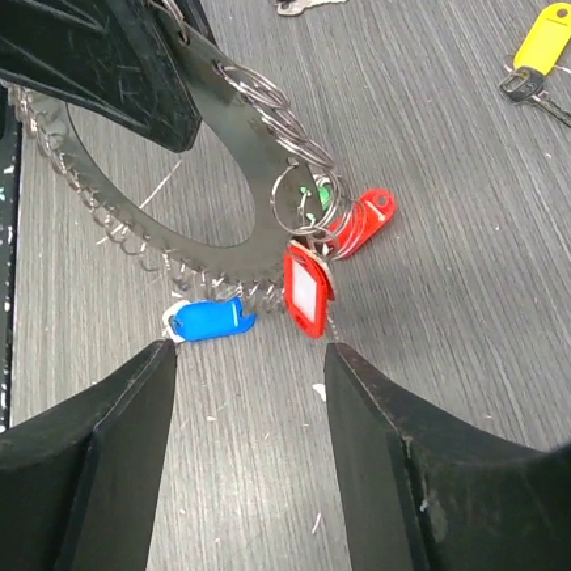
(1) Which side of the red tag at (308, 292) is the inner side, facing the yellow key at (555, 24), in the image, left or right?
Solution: right
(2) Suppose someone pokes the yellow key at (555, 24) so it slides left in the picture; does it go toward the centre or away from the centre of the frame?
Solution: toward the centre
